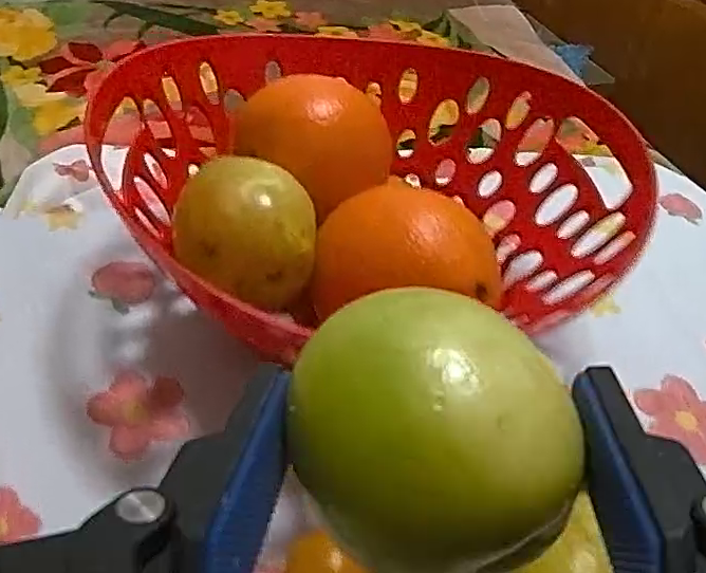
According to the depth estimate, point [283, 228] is 24.4 cm from the camera.
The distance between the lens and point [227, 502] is 8.6 cm.
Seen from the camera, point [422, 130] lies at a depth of 37.2 cm.
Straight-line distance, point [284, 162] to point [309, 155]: 1.1 cm.
